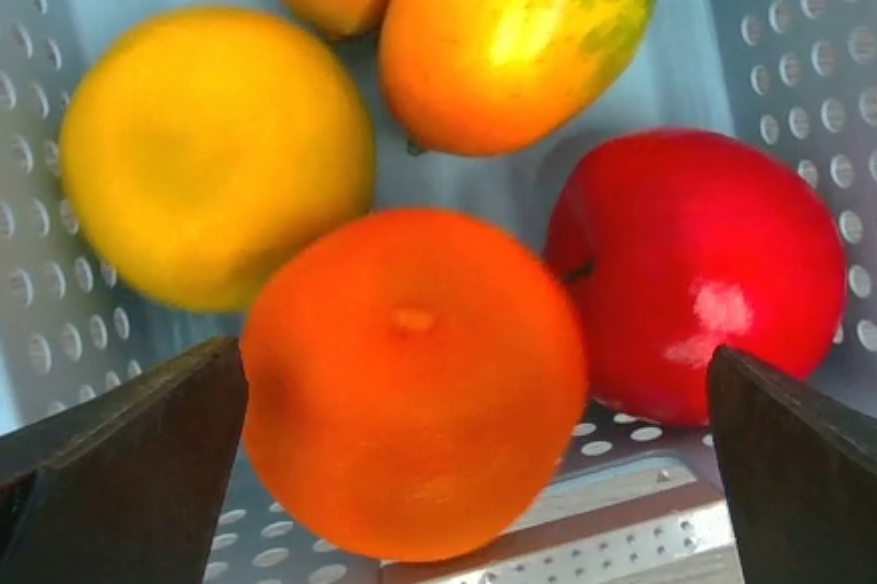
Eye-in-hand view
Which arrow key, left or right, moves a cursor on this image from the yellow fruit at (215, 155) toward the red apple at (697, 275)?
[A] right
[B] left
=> A
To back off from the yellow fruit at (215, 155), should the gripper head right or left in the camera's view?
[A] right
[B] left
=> A
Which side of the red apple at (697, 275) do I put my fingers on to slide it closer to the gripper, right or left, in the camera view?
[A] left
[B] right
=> B
